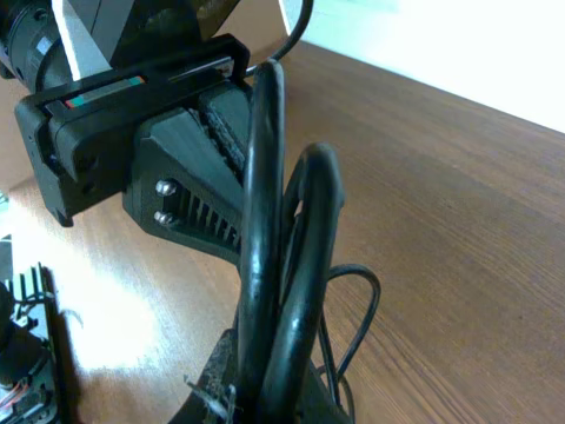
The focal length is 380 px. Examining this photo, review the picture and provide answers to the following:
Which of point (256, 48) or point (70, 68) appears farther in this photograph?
point (256, 48)

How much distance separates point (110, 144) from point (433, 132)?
0.582 meters

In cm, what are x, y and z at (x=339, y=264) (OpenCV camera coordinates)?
(7.3, 6.7, 49.2)

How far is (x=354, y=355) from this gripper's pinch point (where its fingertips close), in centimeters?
34.4

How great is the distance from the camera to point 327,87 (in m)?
0.798

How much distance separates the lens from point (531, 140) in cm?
55.5

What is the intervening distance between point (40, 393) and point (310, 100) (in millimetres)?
657

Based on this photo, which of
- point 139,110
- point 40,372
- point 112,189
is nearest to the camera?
point 139,110

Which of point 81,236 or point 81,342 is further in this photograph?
point 81,236

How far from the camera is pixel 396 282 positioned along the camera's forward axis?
0.455 meters

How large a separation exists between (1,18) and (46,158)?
0.290ft

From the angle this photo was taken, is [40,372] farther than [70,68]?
Yes

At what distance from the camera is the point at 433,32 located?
0.644m

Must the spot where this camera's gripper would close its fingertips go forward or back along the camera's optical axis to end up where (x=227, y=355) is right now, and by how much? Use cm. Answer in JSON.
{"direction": "back", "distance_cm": 1.7}

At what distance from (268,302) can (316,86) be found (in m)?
0.797

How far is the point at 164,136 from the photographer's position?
137 millimetres

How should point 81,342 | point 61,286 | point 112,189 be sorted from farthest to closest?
point 61,286
point 81,342
point 112,189

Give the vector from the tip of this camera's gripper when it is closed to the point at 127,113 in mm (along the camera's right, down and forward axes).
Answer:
(-52, -70, 41)

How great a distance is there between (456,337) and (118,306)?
436 mm

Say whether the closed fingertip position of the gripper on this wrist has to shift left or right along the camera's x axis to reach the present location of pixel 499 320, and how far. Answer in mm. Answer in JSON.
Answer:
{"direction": "right", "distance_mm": 225}

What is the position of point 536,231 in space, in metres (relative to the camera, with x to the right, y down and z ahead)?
(0.297, 0.023, 0.455)

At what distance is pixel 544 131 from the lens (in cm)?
56.0

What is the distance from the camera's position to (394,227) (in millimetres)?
510

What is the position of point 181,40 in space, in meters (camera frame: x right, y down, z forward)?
(-0.039, -0.067, 0.146)

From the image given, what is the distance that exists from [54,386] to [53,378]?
12 mm

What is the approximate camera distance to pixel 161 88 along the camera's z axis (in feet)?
0.487

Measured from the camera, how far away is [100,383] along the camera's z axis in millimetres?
460
